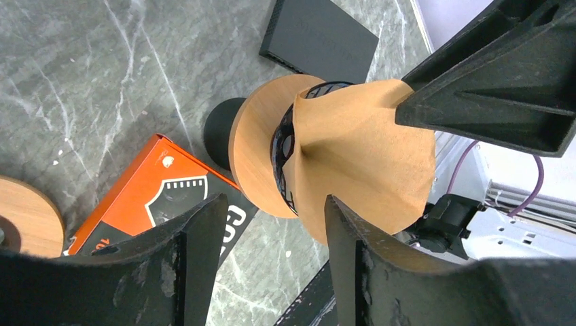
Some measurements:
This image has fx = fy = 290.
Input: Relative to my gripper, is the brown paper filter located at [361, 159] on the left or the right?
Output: right
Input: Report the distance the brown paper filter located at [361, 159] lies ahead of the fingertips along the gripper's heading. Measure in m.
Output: about 0.036 m
